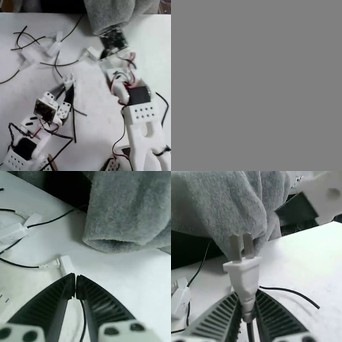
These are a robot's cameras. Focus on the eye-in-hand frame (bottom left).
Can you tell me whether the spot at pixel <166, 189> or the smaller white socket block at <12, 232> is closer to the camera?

The spot at pixel <166, 189>.

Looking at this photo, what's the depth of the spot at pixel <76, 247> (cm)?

36.5 centimeters.

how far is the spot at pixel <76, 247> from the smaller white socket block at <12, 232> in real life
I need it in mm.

136 millimeters.

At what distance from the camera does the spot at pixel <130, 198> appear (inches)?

9.9 inches.

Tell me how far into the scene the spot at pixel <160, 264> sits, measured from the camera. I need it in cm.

40.8 centimeters.

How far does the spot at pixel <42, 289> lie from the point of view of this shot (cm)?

29.6 centimeters.

